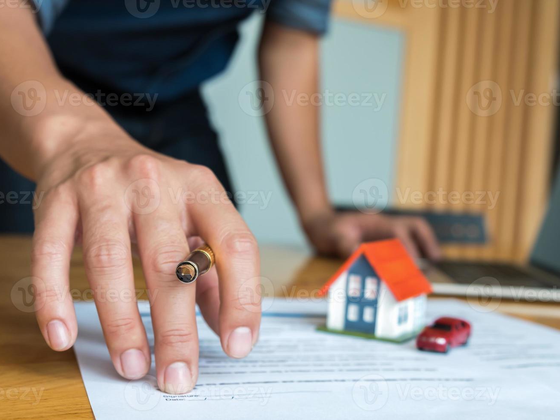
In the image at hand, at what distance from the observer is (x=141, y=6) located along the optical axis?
3.17ft

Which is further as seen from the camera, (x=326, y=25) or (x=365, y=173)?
(x=365, y=173)

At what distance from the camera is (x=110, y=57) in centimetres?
102

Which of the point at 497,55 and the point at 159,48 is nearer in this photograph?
the point at 159,48

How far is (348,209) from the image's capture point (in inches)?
46.0

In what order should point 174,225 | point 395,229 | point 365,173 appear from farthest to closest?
point 365,173 → point 395,229 → point 174,225

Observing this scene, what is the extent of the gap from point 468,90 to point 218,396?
285cm

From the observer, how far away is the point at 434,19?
270 cm

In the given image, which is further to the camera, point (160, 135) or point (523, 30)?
point (523, 30)

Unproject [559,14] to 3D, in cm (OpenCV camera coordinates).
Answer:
(150, -105, 304)

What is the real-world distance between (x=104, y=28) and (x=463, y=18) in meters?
2.33

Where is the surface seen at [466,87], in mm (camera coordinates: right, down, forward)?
(950, -623, 2908)

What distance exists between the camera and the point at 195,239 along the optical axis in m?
0.46

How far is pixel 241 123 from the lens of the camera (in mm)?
2354

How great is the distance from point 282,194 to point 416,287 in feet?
6.44

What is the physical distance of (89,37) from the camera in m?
0.98

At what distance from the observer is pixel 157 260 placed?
39 cm

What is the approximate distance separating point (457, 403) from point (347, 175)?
228 centimetres

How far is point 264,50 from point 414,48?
1.56 m

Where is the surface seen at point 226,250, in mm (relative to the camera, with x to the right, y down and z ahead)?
(-37, 28, 398)

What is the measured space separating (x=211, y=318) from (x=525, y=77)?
3.05 meters

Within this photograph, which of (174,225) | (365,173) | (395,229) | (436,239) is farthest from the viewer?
(365,173)

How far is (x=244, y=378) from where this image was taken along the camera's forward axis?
0.38 meters
